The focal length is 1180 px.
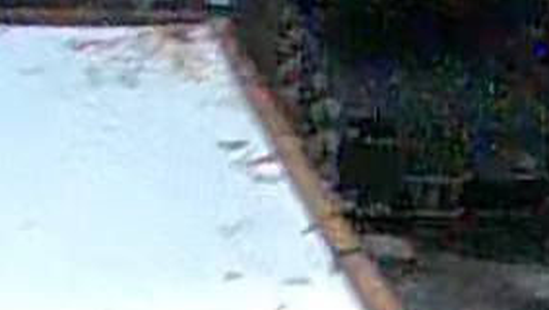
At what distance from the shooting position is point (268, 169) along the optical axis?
0.968 metres

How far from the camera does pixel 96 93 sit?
1133 millimetres

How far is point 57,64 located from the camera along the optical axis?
1.152m

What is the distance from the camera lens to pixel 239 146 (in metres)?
1.014

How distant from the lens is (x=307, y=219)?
0.895m

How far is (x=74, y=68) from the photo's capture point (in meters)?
1.148

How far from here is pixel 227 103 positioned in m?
1.072
